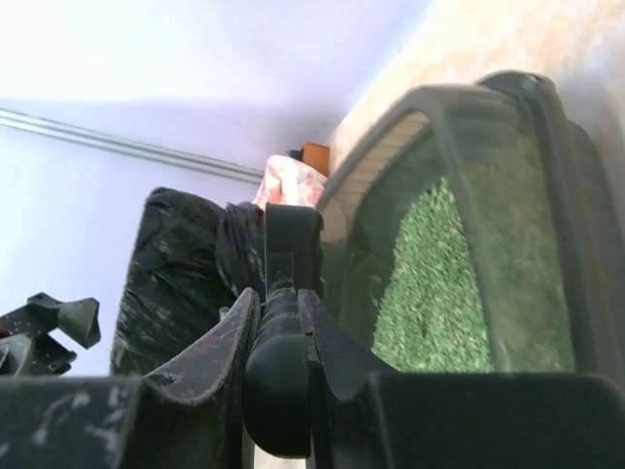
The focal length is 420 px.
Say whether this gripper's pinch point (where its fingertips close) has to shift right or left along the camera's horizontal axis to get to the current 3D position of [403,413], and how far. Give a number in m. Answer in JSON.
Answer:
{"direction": "right", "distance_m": 0.017}

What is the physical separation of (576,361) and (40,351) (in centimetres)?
52.1

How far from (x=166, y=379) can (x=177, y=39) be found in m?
0.708

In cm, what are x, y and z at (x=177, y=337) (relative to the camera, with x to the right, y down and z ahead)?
(-12.7, 9.7, 39.1)

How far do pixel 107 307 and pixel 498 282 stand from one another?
918 mm

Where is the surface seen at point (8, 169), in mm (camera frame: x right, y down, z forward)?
(-684, -146, 913)

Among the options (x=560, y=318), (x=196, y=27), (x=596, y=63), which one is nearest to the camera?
(x=560, y=318)

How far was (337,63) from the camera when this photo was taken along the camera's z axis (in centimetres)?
67.8

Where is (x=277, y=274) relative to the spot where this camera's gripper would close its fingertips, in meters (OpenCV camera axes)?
(-0.005, -0.005, 0.028)

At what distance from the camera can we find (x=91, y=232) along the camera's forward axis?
94.4 centimetres

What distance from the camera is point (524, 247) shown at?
0.198m

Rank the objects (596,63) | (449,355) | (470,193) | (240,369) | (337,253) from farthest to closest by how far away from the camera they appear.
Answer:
1. (337,253)
2. (449,355)
3. (596,63)
4. (470,193)
5. (240,369)

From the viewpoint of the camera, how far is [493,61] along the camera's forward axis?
0.380 m

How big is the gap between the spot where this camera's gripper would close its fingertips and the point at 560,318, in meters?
0.123

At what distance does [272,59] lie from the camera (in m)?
0.684

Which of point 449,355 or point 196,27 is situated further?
point 196,27

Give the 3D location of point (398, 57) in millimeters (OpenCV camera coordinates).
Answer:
(118, -243, 583)

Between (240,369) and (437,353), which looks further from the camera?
(437,353)

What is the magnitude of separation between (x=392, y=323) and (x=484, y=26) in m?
0.293

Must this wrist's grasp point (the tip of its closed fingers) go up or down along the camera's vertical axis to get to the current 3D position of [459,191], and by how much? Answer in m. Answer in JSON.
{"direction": "up", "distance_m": 0.042}

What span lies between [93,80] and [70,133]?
0.229m

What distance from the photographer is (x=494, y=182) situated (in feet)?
0.687

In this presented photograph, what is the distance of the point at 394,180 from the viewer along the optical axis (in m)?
0.398

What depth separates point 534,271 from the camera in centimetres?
19.3

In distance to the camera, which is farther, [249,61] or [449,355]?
[249,61]

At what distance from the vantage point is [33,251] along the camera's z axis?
89.4cm

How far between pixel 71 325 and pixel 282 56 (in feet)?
1.631
